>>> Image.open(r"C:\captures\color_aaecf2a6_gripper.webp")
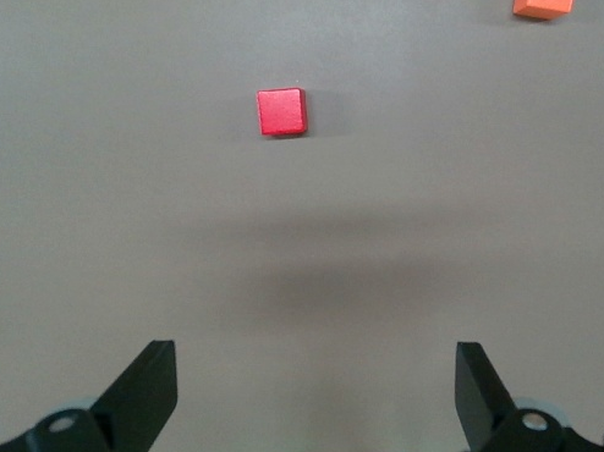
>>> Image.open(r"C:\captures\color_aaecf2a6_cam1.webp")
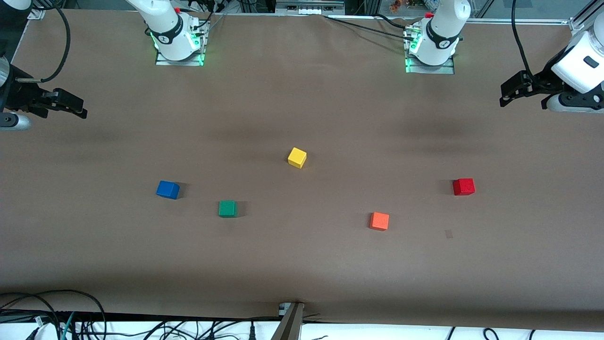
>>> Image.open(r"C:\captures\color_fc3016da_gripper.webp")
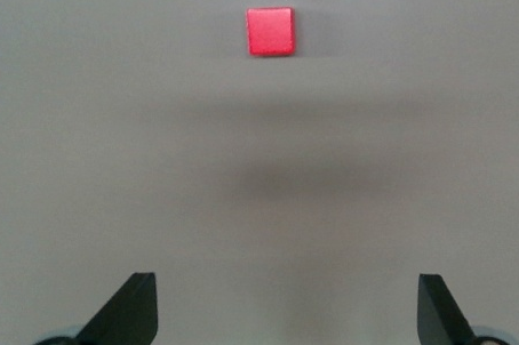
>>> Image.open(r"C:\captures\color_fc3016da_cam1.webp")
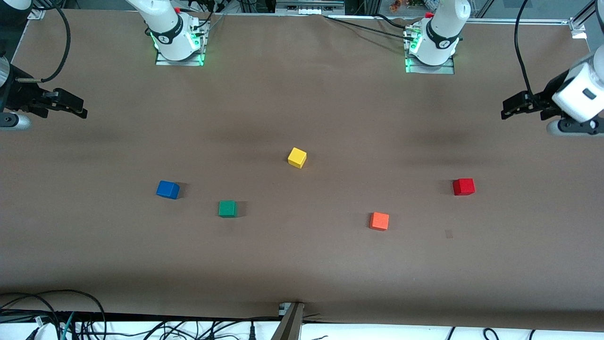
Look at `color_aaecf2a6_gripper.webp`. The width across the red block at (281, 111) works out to 0.054 meters.
